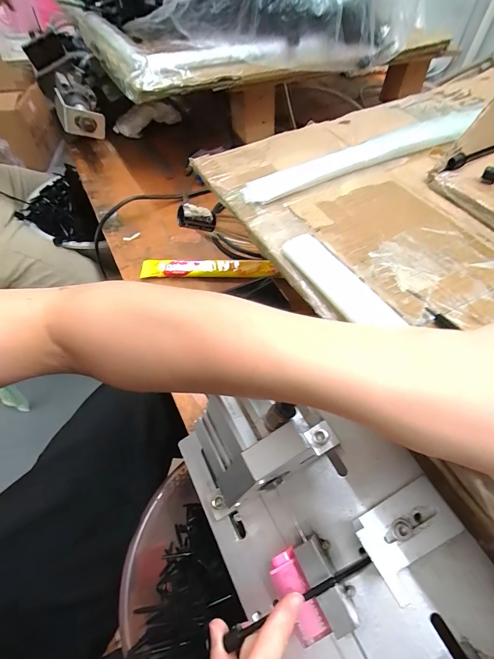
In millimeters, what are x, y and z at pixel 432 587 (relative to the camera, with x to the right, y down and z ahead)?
(117, 162, 175)

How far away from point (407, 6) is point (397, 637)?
2.773 feet

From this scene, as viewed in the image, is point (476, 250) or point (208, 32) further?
point (208, 32)

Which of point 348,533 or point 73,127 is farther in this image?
point 73,127

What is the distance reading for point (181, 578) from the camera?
384mm

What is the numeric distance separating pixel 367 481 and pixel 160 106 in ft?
2.366

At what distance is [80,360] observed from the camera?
0.181m

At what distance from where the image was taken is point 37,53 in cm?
70.0

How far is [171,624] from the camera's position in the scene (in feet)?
1.078

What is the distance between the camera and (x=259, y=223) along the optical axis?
0.907ft

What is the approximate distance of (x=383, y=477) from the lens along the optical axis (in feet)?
0.689

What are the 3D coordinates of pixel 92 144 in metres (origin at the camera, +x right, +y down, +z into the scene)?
(-0.289, -0.342, 0.650)

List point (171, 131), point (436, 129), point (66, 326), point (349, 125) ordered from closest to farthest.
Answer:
point (66, 326) → point (436, 129) → point (349, 125) → point (171, 131)

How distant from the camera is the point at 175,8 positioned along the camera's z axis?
0.469 m

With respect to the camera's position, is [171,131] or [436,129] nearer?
[436,129]

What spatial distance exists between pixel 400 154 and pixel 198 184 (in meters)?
0.339

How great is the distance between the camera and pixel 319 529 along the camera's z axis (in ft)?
0.682

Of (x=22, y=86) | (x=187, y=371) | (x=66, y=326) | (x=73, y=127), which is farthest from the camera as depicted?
(x=22, y=86)

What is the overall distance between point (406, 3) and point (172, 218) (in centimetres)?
54.1

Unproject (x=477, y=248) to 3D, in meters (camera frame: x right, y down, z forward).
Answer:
(0.175, -0.059, 0.235)

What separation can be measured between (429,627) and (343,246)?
257 millimetres

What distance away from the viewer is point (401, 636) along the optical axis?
16.8 centimetres

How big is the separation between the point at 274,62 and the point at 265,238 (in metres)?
0.423
